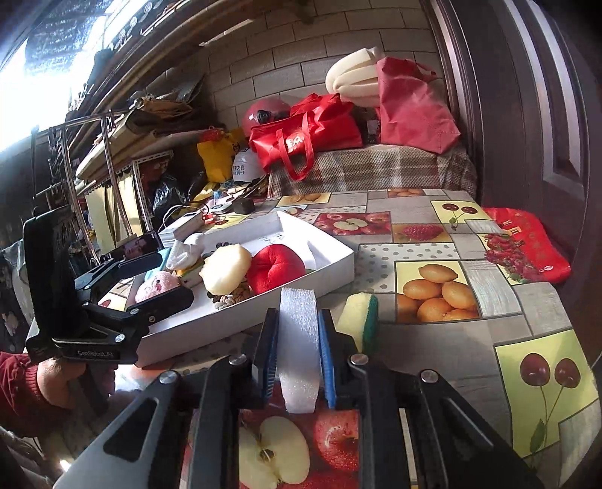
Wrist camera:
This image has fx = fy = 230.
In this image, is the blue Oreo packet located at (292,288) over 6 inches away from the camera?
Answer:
Not in view
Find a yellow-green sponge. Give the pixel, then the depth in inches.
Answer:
(359,312), 7.4 inches
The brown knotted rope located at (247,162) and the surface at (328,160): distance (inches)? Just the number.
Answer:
No brown knotted rope in view
